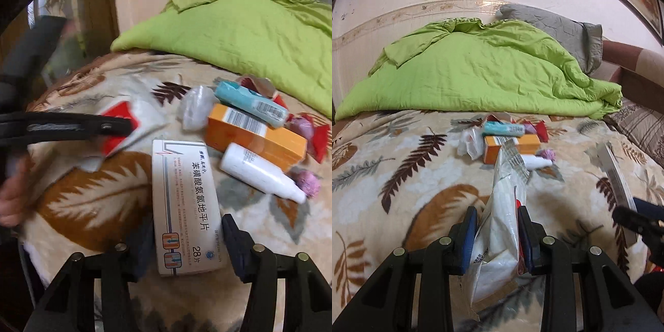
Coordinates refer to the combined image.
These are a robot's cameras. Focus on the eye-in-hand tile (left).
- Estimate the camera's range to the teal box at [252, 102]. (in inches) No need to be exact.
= 5
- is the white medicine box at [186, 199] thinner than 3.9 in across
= yes
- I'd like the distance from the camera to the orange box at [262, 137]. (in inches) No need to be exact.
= 5
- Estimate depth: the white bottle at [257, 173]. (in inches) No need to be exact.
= 5
